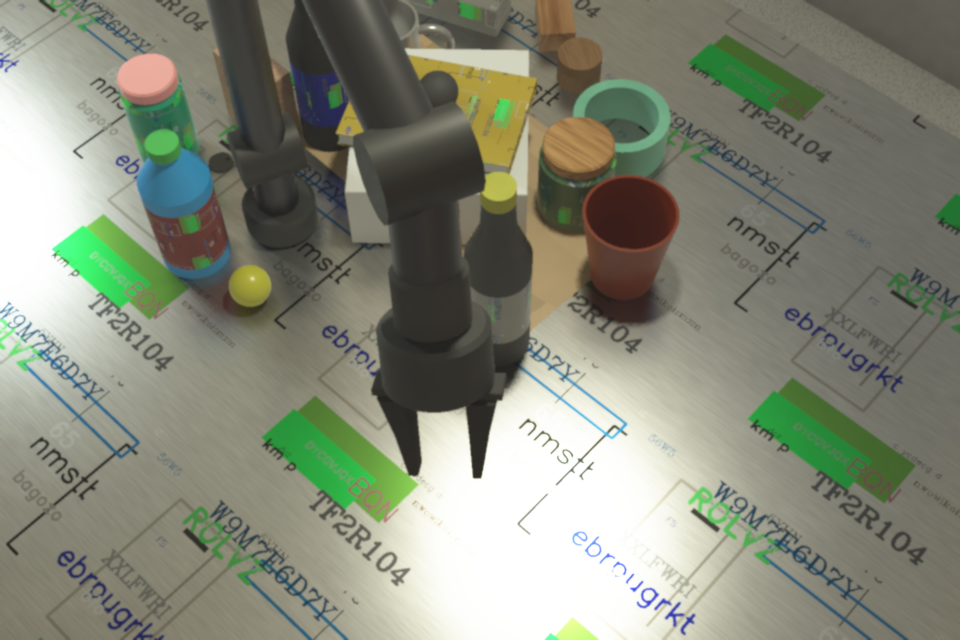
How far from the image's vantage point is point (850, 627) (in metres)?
1.09

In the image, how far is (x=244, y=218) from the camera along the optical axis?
1309 mm

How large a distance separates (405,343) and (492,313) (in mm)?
356

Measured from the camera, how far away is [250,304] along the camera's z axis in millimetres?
1253

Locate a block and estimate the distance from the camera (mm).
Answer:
[554,23], 1439 mm

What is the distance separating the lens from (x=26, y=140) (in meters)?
1.39

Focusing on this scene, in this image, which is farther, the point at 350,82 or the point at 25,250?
the point at 25,250

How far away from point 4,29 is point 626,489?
87.7 cm

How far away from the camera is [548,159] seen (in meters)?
1.25

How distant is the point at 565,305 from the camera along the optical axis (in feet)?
4.16

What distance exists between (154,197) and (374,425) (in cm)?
28.8

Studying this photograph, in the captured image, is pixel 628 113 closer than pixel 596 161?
No

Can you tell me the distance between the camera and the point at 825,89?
141.7cm

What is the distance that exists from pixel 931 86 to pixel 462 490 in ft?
5.85

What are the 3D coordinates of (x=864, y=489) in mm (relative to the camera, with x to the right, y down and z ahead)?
(339, 150, 1160)

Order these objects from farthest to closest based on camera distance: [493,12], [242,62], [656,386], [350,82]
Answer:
[493,12] → [656,386] → [242,62] → [350,82]

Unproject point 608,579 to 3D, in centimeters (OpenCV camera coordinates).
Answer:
(10.9, 22.1, 111.7)

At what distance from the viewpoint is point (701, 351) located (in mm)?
1239
